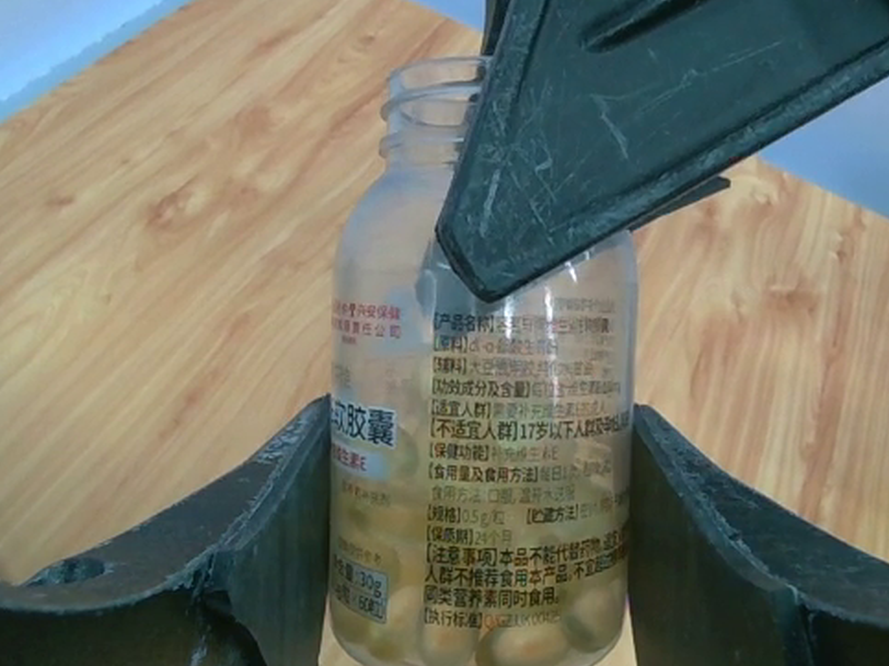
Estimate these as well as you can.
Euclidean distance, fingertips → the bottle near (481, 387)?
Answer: 39 millimetres.
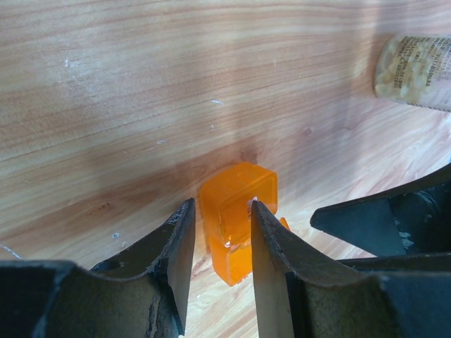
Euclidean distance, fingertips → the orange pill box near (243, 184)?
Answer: 16 millimetres.
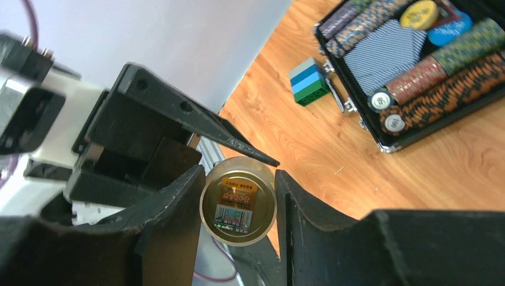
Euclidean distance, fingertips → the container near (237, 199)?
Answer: 23 millimetres.
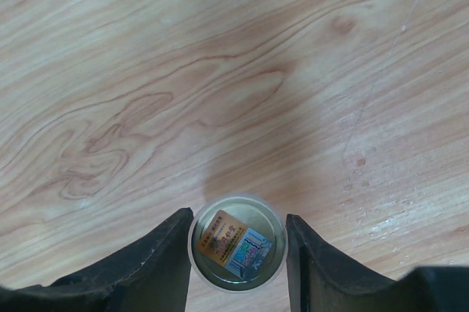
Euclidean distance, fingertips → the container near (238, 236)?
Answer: 19 millimetres.
